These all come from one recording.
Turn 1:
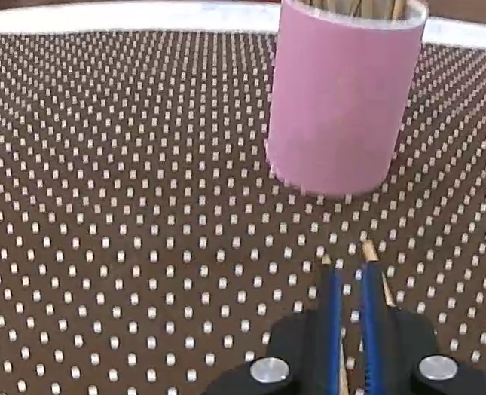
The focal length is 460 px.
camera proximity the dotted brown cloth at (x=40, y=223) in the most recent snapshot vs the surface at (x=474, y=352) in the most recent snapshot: surface at (x=474, y=352) in the most recent snapshot
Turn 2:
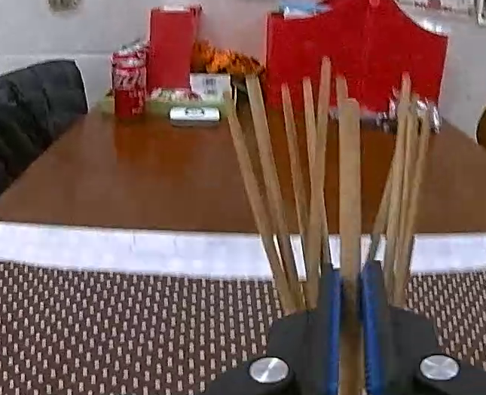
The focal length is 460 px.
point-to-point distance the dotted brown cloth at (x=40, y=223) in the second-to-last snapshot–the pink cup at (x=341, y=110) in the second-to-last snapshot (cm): 17.8
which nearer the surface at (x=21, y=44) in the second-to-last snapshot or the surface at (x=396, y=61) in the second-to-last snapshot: surface at (x=396, y=61) in the second-to-last snapshot
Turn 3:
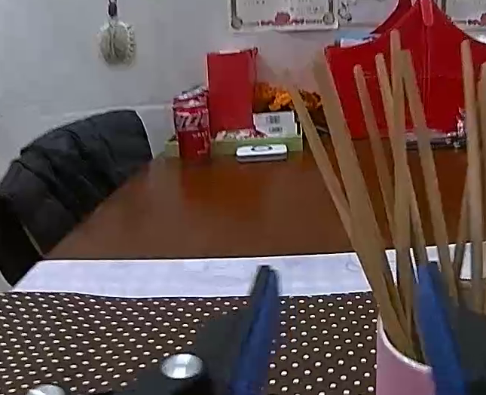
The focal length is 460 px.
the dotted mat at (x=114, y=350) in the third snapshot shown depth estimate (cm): 37.1
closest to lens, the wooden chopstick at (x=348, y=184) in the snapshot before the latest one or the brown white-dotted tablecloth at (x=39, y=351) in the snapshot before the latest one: wooden chopstick
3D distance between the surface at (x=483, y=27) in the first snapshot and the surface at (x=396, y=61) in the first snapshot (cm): 40.7
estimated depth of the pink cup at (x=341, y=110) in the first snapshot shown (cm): 23.6
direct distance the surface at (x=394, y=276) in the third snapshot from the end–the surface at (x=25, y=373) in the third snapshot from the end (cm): 18.8
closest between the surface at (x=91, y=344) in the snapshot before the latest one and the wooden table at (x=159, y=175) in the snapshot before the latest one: surface at (x=91, y=344) in the snapshot before the latest one
